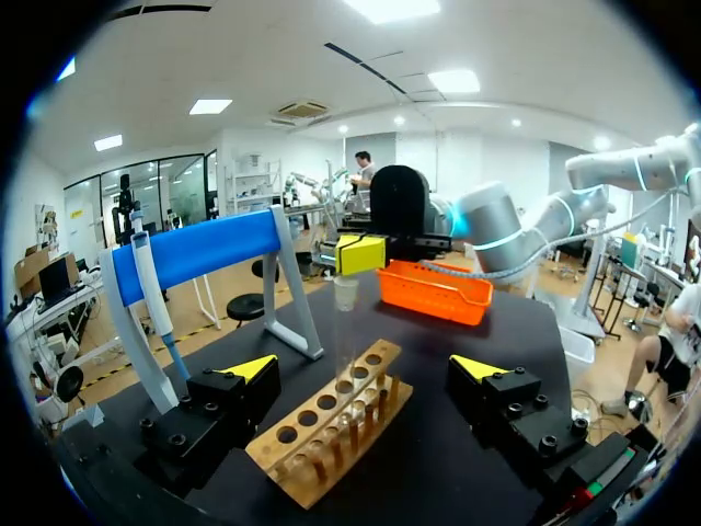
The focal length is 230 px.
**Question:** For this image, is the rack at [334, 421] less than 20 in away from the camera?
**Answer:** yes

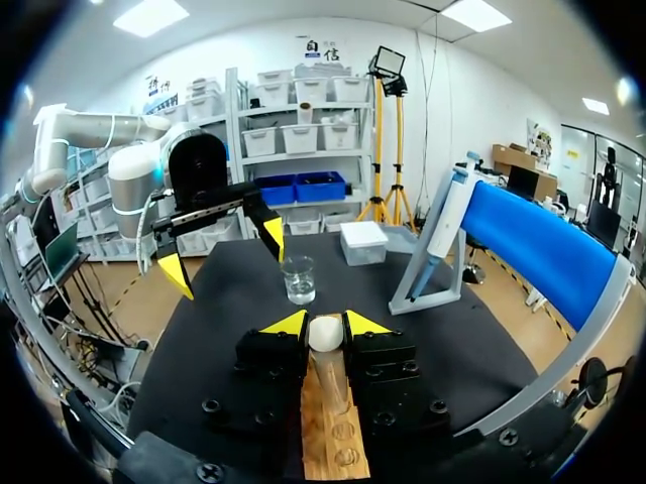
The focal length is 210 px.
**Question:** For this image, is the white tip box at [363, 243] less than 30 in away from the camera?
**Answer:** yes

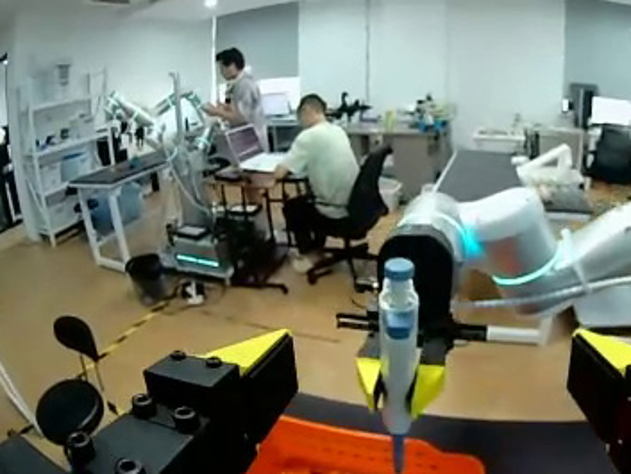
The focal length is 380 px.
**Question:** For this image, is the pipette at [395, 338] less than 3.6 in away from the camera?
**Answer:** no

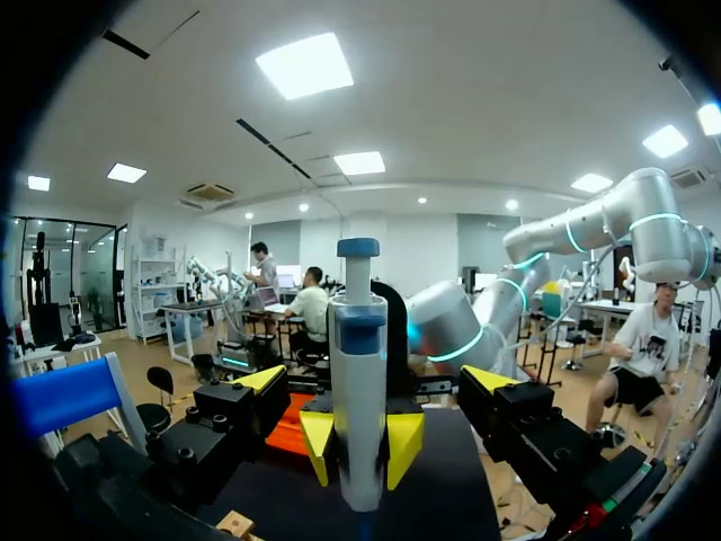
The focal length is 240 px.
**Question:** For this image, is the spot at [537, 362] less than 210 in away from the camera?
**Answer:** yes

